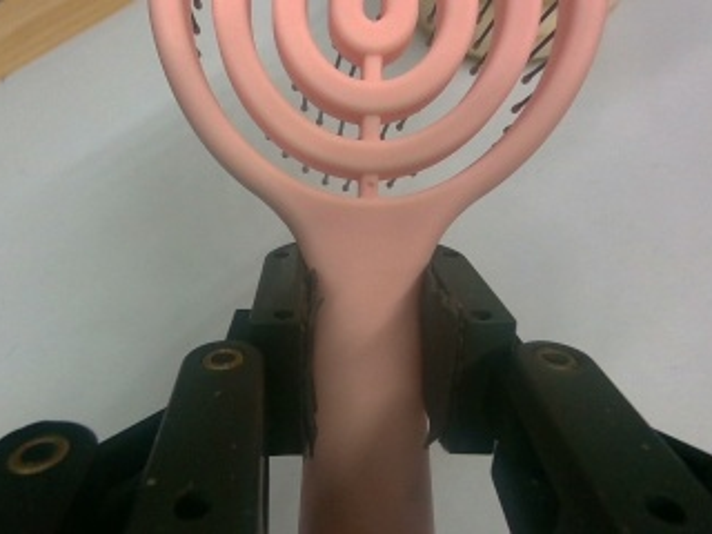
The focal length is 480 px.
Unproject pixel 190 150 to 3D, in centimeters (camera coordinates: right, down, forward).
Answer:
(-8.0, -5.6, 22.7)

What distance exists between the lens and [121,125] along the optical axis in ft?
0.767

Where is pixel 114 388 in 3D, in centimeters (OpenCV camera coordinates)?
(-9.5, 4.8, 18.3)

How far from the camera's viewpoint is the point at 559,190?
21.5 cm

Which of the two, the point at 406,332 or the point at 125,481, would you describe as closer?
the point at 125,481

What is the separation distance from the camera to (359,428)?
78mm

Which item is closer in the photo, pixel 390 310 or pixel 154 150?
pixel 390 310

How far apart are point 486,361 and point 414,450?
0.021 meters

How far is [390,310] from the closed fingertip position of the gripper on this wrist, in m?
0.035

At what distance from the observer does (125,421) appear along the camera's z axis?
177 mm

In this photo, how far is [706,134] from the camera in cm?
22.5

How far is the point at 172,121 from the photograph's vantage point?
23.4 centimetres

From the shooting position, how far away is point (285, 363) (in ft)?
0.230

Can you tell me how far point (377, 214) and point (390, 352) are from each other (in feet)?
0.075

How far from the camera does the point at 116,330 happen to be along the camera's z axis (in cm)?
19.2

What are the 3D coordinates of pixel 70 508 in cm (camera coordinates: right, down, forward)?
(-3.0, 2.6, 4.9)

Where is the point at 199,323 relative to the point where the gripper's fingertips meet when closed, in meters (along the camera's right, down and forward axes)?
(-0.064, 0.016, 0.079)

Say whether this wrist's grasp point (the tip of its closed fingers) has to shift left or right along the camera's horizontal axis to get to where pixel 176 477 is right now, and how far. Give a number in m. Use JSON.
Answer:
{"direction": "left", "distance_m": 0.019}

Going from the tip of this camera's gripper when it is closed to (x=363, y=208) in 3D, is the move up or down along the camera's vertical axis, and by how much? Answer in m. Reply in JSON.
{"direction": "up", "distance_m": 0.017}

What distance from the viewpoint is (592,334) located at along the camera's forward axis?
0.623 feet

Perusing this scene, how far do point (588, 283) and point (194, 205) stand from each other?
0.555ft

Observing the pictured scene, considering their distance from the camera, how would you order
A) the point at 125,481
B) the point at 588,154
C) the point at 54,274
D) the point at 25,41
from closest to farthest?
the point at 125,481 → the point at 54,274 → the point at 588,154 → the point at 25,41

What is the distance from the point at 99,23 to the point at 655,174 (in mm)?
297

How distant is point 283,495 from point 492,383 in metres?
0.130

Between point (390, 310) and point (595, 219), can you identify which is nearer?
point (390, 310)

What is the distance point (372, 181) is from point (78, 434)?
0.054m

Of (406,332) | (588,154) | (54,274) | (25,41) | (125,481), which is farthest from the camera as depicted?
(25,41)
